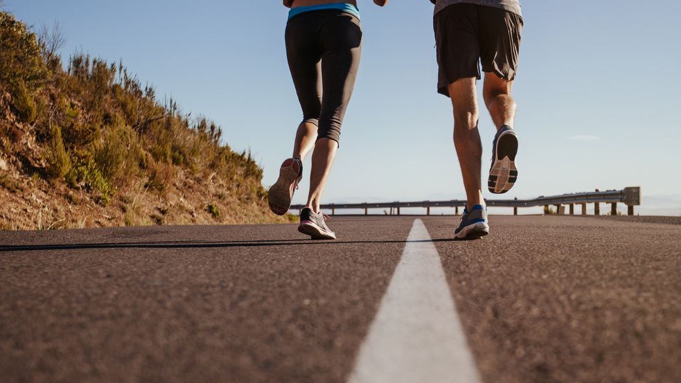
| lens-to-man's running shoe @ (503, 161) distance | 3.25 metres. |
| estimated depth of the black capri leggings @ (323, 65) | 3.46 metres. |
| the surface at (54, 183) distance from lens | 5.06 metres. |
